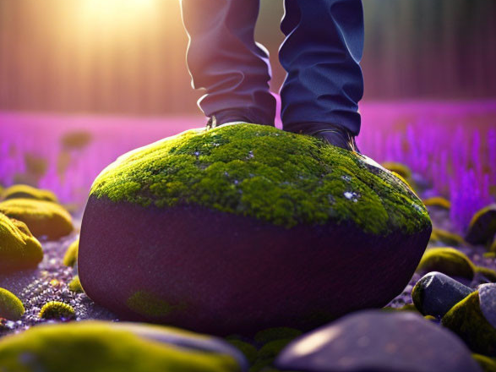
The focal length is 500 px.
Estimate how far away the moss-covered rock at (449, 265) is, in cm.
280.1
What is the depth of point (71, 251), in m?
2.941
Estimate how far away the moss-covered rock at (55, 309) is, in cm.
209.4
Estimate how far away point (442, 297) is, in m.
2.209
